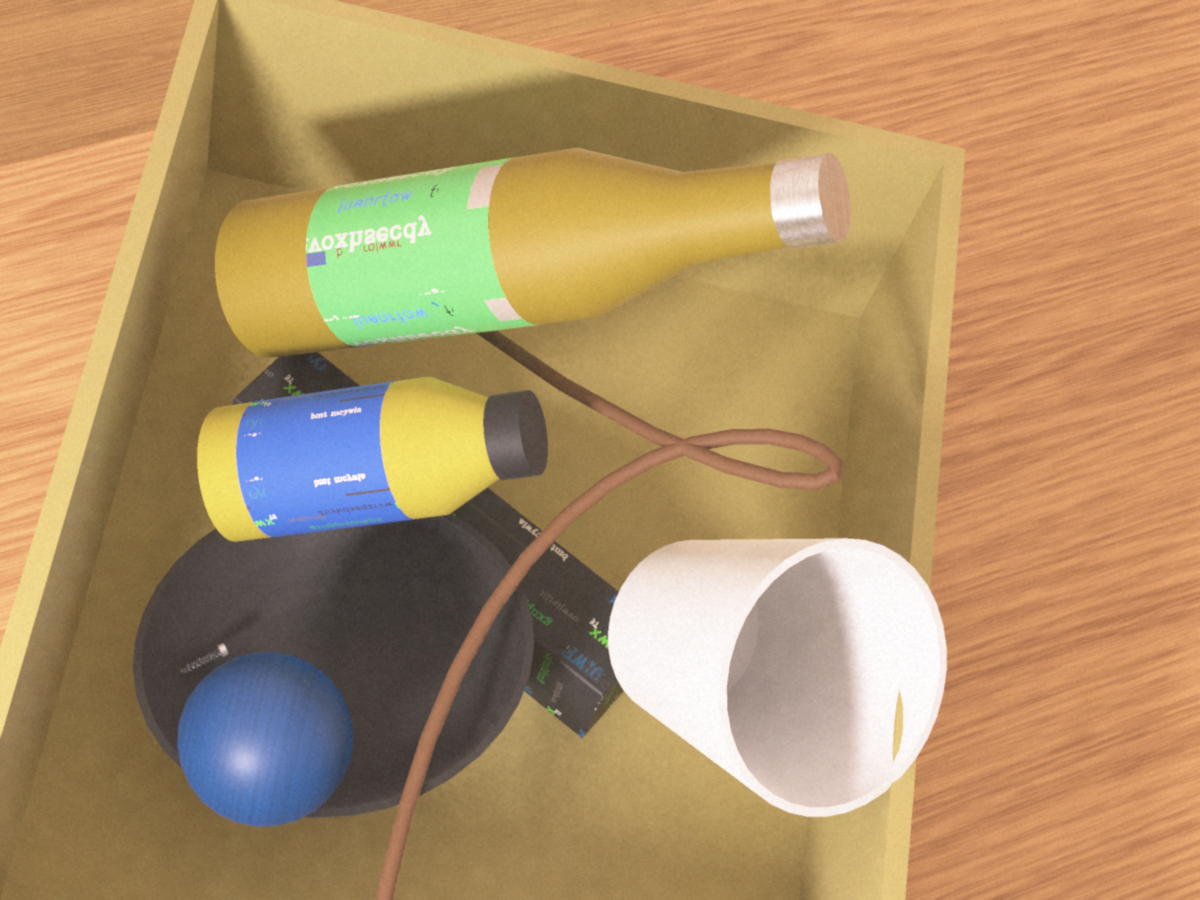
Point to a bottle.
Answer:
(501, 244)

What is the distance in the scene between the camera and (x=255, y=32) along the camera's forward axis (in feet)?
2.960

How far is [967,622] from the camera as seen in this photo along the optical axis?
95.2 cm

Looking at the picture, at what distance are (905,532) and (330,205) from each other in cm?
23.8

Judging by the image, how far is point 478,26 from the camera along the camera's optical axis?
217.6 cm

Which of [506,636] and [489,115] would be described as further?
[489,115]

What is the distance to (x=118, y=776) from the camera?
2.797 feet

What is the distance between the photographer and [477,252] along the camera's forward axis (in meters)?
0.813

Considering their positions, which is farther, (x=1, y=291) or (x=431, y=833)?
(x=1, y=291)

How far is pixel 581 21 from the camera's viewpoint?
7.224 feet

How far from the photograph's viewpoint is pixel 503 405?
80.3cm

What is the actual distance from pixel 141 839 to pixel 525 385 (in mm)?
245

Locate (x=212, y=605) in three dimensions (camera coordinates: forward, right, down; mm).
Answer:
(856, -141, 57)

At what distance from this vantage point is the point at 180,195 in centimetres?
90.4

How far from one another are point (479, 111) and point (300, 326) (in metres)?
0.127

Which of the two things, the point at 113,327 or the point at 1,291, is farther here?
the point at 1,291

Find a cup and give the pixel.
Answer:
[785, 662]

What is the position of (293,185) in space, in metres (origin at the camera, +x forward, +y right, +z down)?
(0.985, -0.129, -0.111)

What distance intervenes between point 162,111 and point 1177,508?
0.454m
